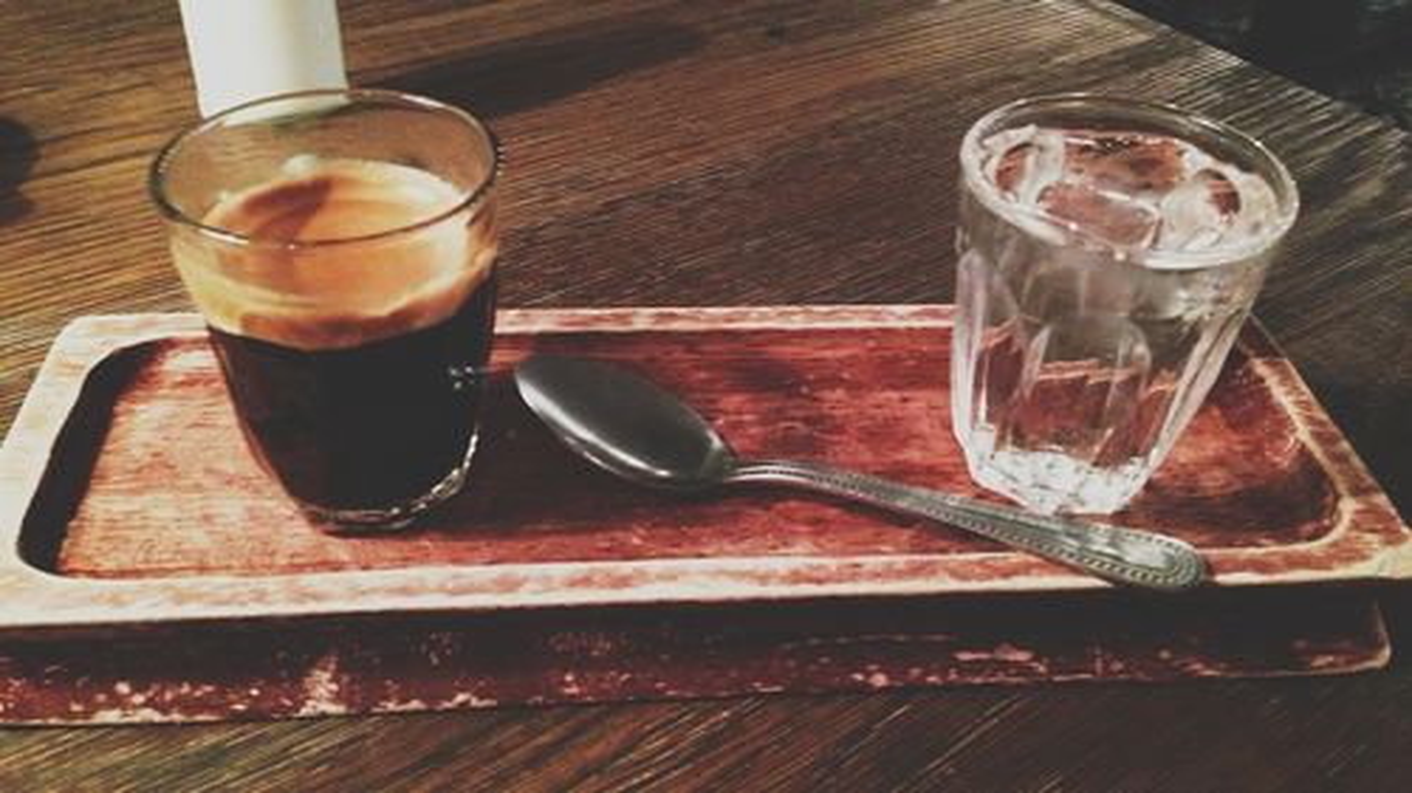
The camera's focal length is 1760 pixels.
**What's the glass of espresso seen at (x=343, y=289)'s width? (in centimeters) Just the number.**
5.3

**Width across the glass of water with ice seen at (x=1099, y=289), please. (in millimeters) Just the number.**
56

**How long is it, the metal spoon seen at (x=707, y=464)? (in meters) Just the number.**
0.134

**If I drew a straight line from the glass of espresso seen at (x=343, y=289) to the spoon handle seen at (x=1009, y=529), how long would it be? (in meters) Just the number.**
0.124

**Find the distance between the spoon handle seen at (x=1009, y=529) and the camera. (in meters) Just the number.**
0.315

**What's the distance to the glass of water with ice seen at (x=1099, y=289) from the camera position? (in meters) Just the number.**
0.315

